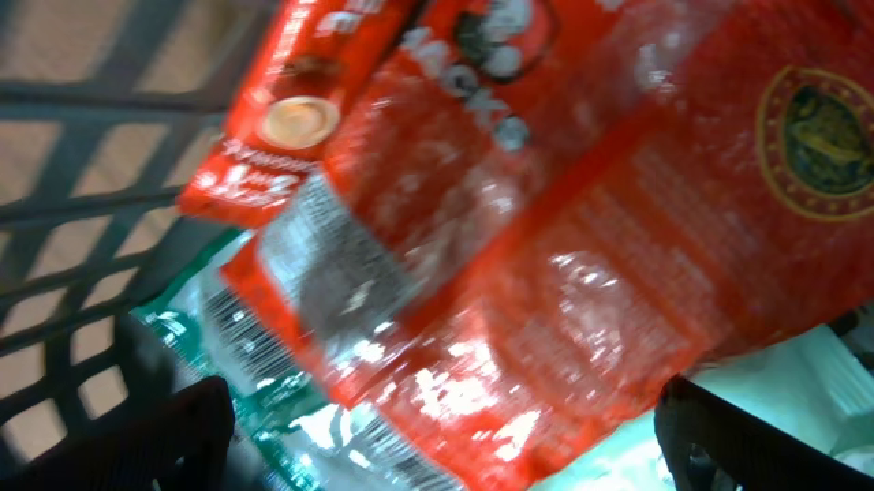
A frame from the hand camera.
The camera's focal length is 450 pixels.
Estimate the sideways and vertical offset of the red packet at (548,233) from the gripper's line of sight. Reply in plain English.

I'd say 2.2 centimeters to the right and 3.5 centimeters up.

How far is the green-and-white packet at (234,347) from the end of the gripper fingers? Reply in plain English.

Close to 9.8 centimeters.

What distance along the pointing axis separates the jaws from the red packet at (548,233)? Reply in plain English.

Looks like 1.0 centimeters.

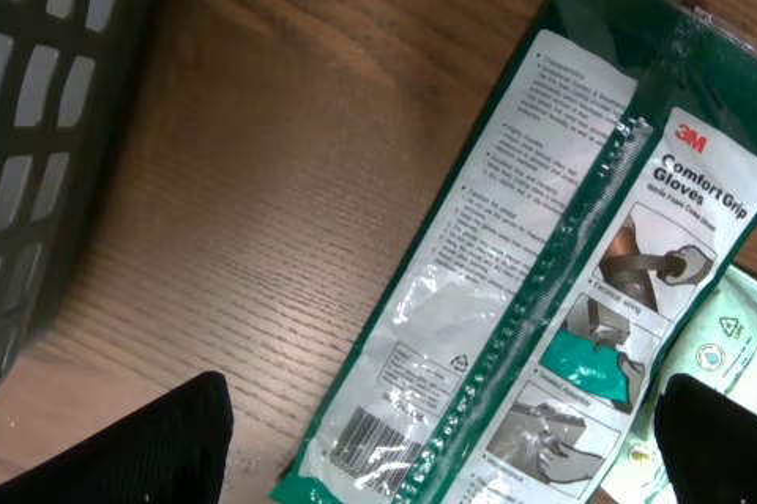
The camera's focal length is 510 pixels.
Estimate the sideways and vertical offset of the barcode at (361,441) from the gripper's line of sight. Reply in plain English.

I'd say 3.6 centimeters to the left and 12.8 centimeters down.

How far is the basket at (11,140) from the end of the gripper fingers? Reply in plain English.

Close to 16.7 centimeters.

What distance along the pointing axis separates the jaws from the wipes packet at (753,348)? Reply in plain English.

Looks like 11.4 centimeters.

